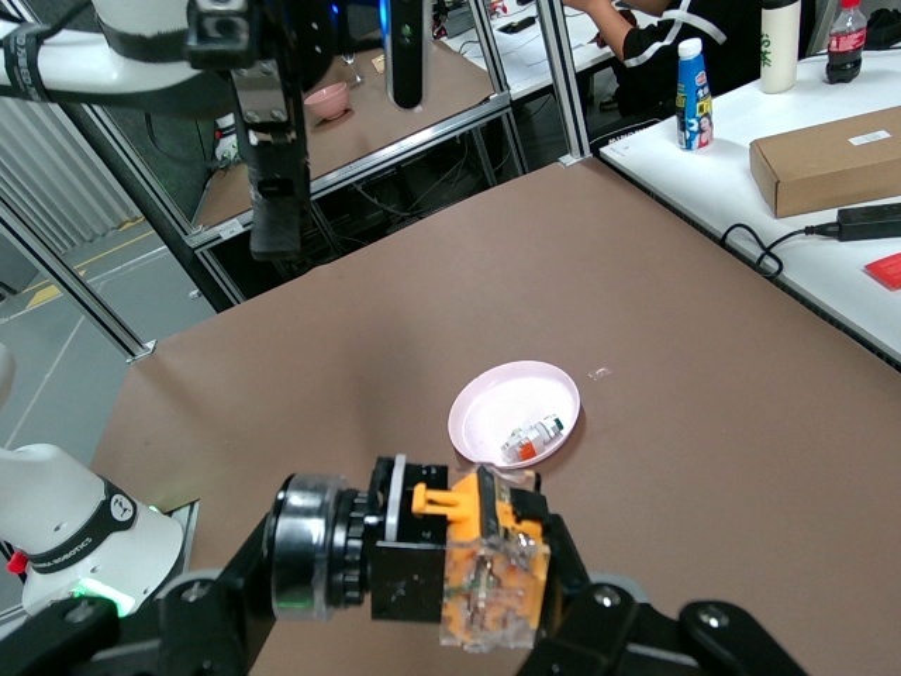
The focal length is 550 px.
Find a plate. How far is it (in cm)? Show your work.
Pixel: (517, 393)
Edges: (449, 414), (577, 414)
Span in the image = 577 - 449 = 128 px
True span ≈ 18.0 cm
Depth = focal length * true span / span in the image = 550 * 18.0 / 128 = 77.3 cm
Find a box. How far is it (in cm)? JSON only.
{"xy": [839, 162], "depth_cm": 84.6}
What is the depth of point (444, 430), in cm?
79.4
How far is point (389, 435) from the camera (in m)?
0.82
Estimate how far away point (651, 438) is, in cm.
66.7
